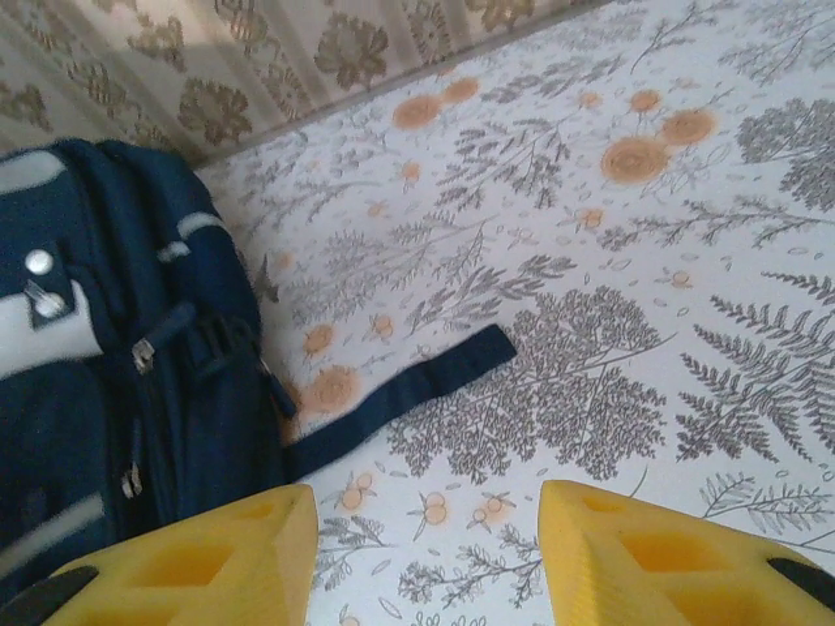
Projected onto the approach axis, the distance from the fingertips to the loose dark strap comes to 17.5 centimeters.
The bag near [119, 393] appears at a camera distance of 25.4 centimeters.
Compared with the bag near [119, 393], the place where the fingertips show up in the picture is lower.
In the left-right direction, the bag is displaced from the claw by 15.2 centimeters left.
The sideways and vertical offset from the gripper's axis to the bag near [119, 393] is 15.2 centimeters left and 7.3 centimeters down.
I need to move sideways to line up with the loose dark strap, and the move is 0.8 centimeters left.
